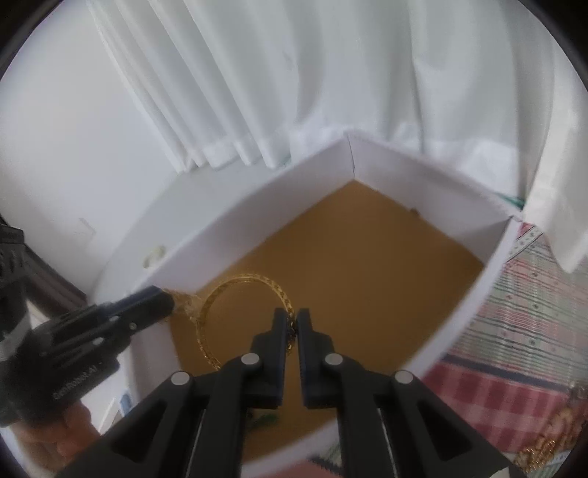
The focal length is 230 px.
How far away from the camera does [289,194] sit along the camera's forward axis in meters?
0.356

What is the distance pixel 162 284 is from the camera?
0.322m

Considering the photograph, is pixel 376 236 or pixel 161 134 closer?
pixel 376 236

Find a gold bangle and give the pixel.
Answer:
(235, 291)

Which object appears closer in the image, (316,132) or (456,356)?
(456,356)

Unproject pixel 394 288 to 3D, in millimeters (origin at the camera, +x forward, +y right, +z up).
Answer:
(259, 131, -43)

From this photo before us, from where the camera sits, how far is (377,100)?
10.94 inches

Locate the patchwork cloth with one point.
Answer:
[515,331]

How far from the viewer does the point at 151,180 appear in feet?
2.441

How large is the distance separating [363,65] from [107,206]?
890 mm

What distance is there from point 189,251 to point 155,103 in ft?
2.101

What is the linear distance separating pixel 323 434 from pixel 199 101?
72.7 cm

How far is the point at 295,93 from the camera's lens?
347mm

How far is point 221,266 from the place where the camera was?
0.370 meters

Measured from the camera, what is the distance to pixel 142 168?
0.694 metres

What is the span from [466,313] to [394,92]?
0.322m

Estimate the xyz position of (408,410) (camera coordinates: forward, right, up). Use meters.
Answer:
(0.048, 0.035, -0.046)

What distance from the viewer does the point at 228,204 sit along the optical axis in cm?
32.0
